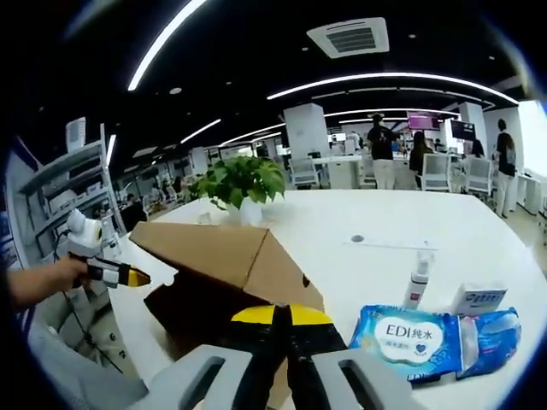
what is distance of the spray bottle at column 416, row 286 to the camera
Measure in centimetres. 20
what is distance of the spot at pixel column 338, row 75 to the camera
Measure in centimetres. 278
what is distance of the spot at pixel column 298, row 102 to the camera
Measure in centimetres. 475
what is distance of the spot at pixel column 433, row 183 to the camera
Measure in centimetres. 180
